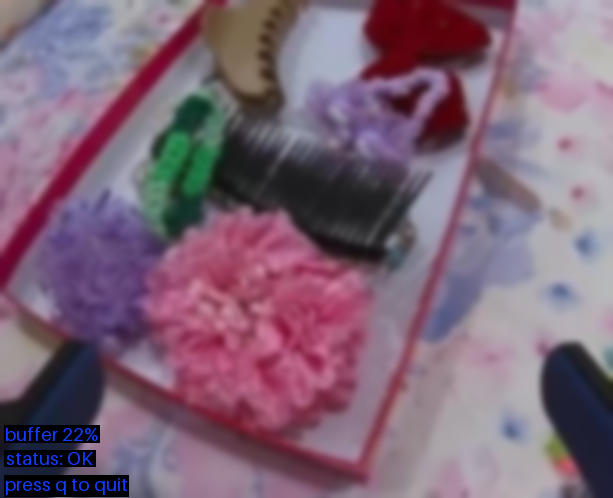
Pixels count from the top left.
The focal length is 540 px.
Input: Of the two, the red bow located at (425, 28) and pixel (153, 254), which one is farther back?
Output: The red bow located at (425, 28).
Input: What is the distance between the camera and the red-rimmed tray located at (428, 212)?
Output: Approximately 25.0 centimeters.
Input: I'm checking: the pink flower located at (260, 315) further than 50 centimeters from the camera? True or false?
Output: False.
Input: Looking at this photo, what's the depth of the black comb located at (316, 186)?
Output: Approximately 24.2 centimeters.
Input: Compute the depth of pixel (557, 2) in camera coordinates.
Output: Approximately 31.6 centimeters.
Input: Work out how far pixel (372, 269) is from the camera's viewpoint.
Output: Approximately 23.9 centimeters.
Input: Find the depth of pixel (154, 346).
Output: Approximately 23.6 centimeters.
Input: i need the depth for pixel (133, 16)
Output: Approximately 40.2 centimeters.
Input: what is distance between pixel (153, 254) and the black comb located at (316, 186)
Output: Approximately 8.1 centimeters.
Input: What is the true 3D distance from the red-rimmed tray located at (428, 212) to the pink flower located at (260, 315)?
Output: Approximately 9.9 centimeters.
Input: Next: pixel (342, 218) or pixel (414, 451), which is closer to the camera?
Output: Pixel (414, 451).
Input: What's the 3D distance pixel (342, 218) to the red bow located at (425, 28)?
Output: Approximately 15.1 centimeters.
